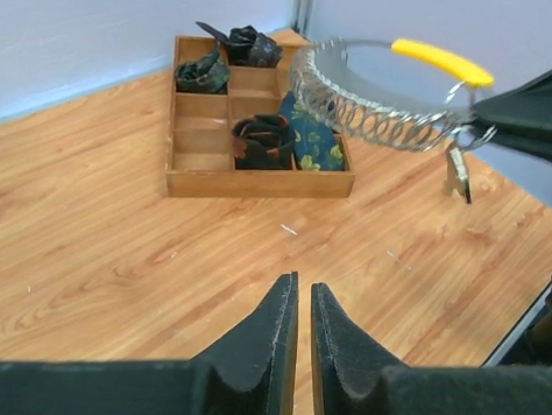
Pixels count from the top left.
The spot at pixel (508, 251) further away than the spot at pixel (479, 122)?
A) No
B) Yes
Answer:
B
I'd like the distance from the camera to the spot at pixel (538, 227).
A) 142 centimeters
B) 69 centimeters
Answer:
B
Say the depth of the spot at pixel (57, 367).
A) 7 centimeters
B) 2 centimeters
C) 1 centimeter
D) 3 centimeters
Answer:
D
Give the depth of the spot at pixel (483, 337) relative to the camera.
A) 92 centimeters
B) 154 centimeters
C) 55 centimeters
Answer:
C
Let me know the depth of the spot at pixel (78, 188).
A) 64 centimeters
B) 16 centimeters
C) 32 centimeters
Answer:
A
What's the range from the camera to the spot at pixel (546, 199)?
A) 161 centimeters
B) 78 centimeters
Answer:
B
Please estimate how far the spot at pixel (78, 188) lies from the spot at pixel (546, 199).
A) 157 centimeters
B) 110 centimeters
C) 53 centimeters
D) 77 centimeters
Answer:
D
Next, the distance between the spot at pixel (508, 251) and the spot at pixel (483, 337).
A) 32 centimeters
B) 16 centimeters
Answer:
B
